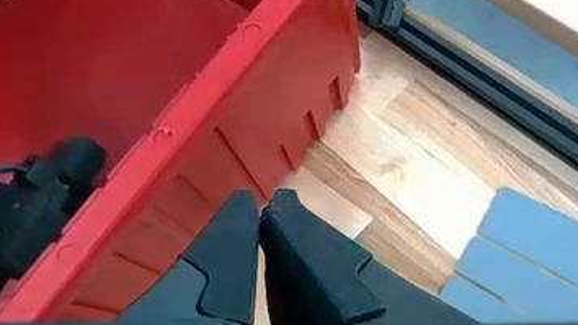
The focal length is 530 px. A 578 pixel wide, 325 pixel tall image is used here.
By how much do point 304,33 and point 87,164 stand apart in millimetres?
203

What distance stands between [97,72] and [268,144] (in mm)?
215

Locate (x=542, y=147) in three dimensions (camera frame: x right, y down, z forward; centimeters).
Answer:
(18.3, -1.2, 41.4)

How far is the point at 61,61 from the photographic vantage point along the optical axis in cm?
47.4

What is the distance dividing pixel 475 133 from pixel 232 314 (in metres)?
0.395

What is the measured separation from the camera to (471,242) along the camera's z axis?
399mm

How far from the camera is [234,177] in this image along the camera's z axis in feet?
1.047

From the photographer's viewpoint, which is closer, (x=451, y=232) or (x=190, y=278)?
(x=190, y=278)

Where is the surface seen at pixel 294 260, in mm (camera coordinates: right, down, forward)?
(1, 14, 79)

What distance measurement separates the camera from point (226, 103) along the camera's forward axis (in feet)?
0.789

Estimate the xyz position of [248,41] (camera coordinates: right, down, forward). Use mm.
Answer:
(-19, -55, 240)

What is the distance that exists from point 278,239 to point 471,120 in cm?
37.4

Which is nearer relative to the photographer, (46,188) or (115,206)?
(115,206)

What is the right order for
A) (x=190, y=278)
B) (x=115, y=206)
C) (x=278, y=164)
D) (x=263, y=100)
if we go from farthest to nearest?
(x=278, y=164), (x=263, y=100), (x=115, y=206), (x=190, y=278)

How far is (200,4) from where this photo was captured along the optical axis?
1.522 ft

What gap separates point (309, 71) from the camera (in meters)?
0.324

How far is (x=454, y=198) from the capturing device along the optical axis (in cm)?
41.1

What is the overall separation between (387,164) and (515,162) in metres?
0.090

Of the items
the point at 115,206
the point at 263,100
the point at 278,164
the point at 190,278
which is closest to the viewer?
the point at 190,278

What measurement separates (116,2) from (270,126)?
0.852 feet

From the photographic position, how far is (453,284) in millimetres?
390

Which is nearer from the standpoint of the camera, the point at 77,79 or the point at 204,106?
the point at 204,106

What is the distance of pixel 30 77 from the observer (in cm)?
47.1
